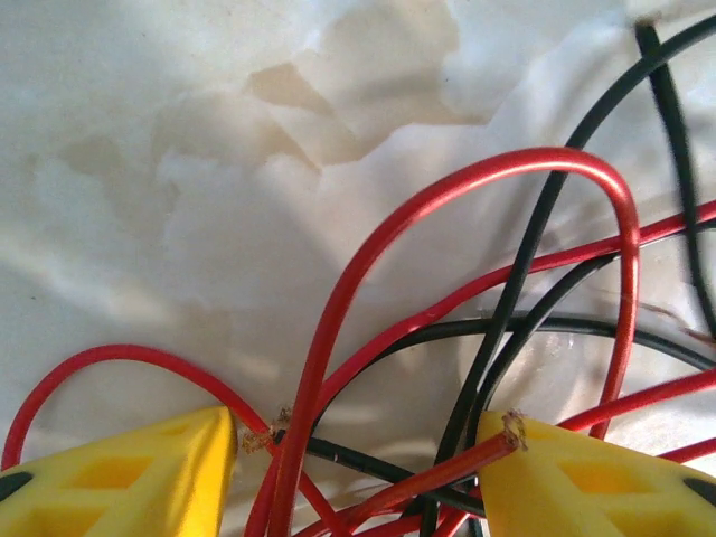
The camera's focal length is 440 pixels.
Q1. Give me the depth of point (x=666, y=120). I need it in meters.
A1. 0.090 meters.

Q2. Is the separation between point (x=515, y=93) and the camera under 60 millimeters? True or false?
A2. False.

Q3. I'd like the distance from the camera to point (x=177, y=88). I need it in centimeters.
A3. 7.9 centimeters.

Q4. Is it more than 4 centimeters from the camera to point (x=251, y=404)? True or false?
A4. True.

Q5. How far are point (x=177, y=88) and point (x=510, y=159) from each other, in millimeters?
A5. 59 millimeters.

